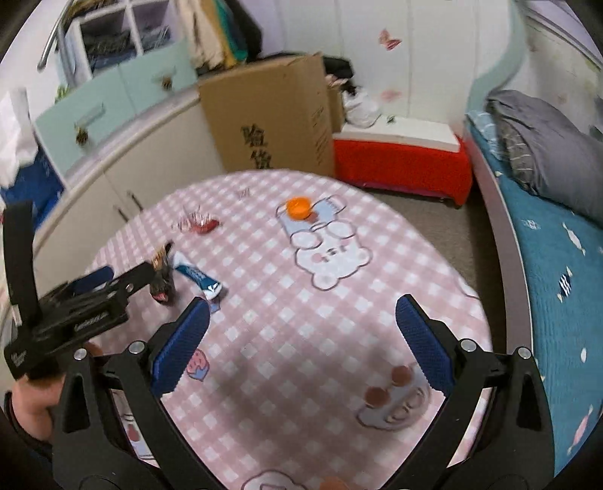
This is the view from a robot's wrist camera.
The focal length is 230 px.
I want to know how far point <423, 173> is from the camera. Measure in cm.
109.0 centimeters

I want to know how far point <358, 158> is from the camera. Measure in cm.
116.7 centimeters

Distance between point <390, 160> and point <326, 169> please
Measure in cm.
36.1 centimeters

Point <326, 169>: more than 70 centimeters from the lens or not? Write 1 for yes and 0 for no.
1

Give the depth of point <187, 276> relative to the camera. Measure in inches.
9.3 inches

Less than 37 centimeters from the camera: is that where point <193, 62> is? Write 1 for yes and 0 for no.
0

